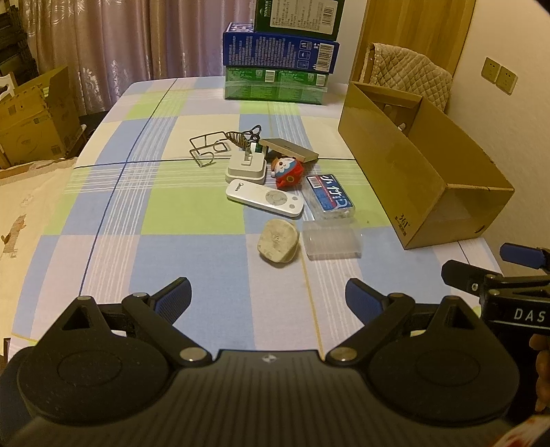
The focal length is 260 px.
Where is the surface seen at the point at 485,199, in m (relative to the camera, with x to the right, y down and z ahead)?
(0.326, -0.028, 0.285)

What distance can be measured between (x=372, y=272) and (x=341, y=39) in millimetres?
915

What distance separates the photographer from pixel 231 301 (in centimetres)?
28.2

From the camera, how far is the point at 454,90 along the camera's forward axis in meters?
0.793

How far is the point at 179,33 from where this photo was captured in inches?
45.41

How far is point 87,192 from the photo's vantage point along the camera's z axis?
14.52 inches

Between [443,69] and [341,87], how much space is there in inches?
18.50

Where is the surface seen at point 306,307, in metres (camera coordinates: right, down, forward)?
(0.043, 0.103, 0.284)

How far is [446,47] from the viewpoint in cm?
67.1

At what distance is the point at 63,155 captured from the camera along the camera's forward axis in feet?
2.956

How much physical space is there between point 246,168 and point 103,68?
1593 mm

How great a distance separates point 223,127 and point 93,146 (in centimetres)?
30.0

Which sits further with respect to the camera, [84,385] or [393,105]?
[393,105]

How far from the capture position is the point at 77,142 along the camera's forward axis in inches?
40.45

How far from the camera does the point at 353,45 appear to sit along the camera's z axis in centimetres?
72.7

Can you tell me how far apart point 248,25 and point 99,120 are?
1.349m

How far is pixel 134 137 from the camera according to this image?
0.482 metres

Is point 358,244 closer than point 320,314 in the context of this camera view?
No

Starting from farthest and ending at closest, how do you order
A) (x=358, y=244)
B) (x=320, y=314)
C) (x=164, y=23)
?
1. (x=164, y=23)
2. (x=358, y=244)
3. (x=320, y=314)

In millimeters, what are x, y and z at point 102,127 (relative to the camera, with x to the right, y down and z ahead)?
(-406, -224, 503)

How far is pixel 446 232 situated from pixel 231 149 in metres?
0.406

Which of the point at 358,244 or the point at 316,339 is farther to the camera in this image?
the point at 358,244

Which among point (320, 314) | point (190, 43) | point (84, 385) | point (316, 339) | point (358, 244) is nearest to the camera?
point (84, 385)
